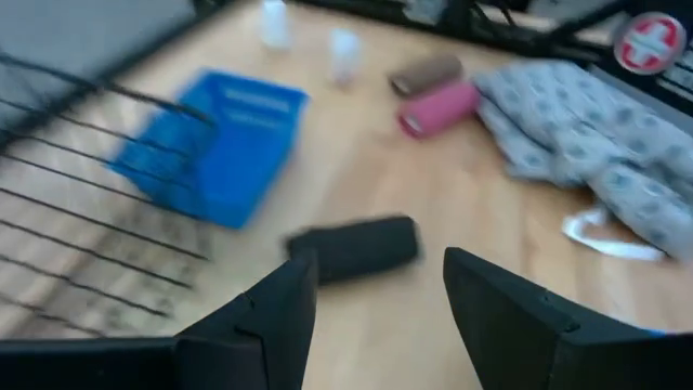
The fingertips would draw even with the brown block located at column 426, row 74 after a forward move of 14.6 in.
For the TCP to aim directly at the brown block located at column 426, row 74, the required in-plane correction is 3.3 in right and 2.1 in up.
